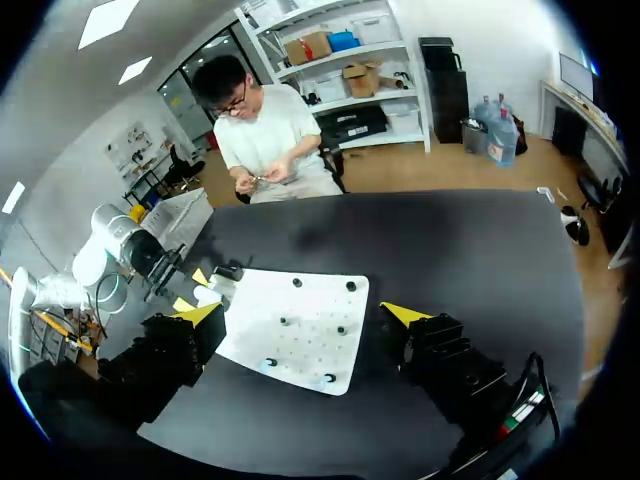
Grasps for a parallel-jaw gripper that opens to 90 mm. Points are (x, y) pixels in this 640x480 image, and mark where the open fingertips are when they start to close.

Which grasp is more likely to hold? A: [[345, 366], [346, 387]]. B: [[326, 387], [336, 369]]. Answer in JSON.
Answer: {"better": "B", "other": "misses"}

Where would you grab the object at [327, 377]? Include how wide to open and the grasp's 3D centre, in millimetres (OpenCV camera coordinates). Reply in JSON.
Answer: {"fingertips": [[330, 365], [330, 390]], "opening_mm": 32, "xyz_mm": [26, 167, 201]}

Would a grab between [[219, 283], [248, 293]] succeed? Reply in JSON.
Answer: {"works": false, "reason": "misses"}

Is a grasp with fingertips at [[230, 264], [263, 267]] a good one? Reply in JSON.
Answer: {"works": false, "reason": "slips"}

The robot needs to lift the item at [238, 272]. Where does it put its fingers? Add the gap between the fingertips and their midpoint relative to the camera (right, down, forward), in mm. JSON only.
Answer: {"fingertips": [[226, 285], [236, 265]], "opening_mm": 44, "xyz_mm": [-140, 76, 364]}

